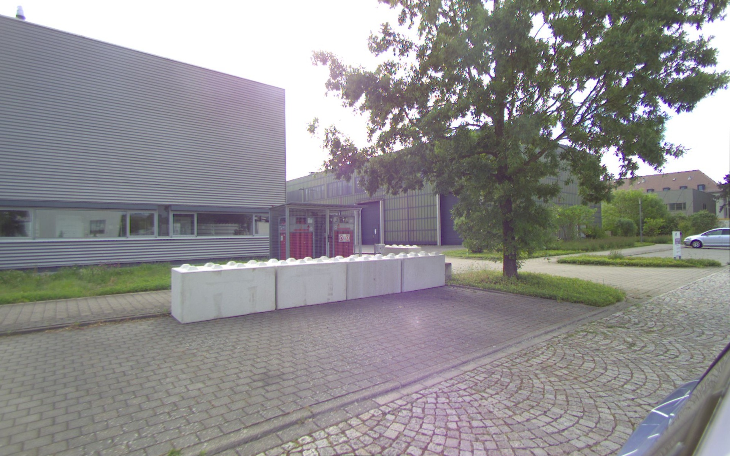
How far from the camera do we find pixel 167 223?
52.4ft

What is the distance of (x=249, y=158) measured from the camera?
18.2m

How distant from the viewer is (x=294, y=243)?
12402 millimetres

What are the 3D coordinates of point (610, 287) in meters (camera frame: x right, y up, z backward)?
(5.63, -1.38, -8.49)

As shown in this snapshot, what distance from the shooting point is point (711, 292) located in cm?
868

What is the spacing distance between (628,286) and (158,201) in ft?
54.1

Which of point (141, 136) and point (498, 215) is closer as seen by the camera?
point (498, 215)

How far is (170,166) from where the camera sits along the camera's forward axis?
16006 mm

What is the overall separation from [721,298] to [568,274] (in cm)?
442

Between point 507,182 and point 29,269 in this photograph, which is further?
point 29,269

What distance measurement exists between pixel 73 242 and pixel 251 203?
7.01 meters

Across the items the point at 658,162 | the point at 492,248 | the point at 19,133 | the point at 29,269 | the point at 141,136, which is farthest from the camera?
the point at 141,136

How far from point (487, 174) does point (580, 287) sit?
138 inches

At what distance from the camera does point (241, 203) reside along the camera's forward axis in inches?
704

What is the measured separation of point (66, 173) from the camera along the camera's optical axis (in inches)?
544

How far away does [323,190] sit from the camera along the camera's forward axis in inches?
2090

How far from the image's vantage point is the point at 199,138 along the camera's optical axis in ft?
55.0

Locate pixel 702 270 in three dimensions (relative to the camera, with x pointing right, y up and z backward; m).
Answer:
(11.70, -1.55, -12.90)

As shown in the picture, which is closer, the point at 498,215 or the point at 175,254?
the point at 498,215

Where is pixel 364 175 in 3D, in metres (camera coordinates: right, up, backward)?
(0.11, 1.29, -10.47)

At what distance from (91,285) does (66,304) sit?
2.88 meters

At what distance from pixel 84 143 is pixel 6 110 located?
231 cm

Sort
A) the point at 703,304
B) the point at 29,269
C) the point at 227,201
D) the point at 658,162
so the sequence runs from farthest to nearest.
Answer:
1. the point at 227,201
2. the point at 29,269
3. the point at 658,162
4. the point at 703,304
